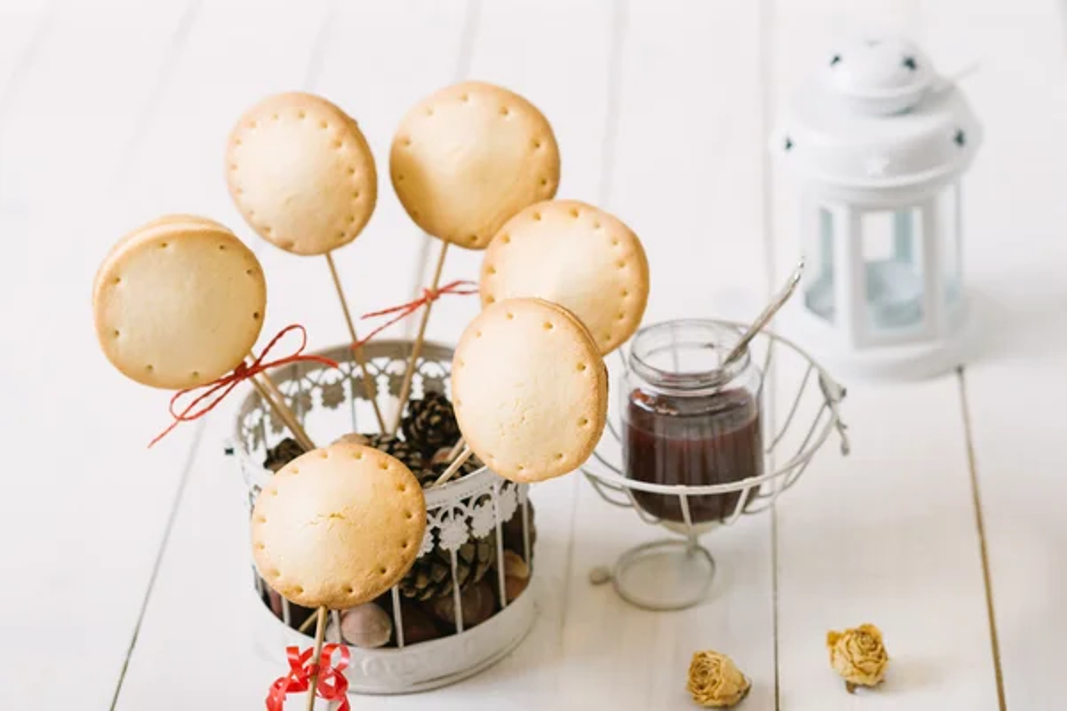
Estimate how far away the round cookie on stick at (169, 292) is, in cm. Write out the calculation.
Opposite edges: (178, 214), (178, 391)
Actual size parallel to the image plane ≈ 6.9 cm
Apparent size = 391 - 214 = 177 px
Focal length ≈ 2450 px
Distance = focal length * actual size / apparent size = 2450 * 6.9 / 177 = 95.5 cm
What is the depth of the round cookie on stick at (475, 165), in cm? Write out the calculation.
Opposite edges: (389, 165), (561, 165)
Actual size parallel to the image plane ≈ 7.2 cm
Apparent size = 561 - 389 = 172 px
Distance = focal length * actual size / apparent size = 2450 * 7.2 / 172 = 102.6 cm
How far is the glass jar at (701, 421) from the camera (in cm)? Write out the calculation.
Opposite edges: (697, 318), (697, 525)
Actual size parallel to the image plane ≈ 8.9 cm
Apparent size = 525 - 318 = 207 px
Distance = focal length * actual size / apparent size = 2450 * 8.9 / 207 = 105.3 cm
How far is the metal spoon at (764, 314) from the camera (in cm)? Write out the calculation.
Opposite edges: (804, 264), (722, 369)
Actual size parallel to the image plane ≈ 5.5 cm
Apparent size = sqrt((804 - 722)^2 + (369 - 264)^2) = 133 px
Distance = focal length * actual size / apparent size = 2450 * 5.5 / 133 = 101.3 cm
